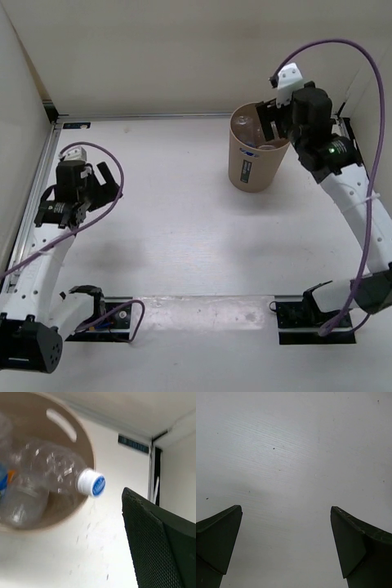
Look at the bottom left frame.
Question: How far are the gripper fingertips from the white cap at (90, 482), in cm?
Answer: 12 centimeters

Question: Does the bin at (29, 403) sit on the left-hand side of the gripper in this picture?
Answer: yes

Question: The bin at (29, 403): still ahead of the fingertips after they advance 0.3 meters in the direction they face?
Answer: no

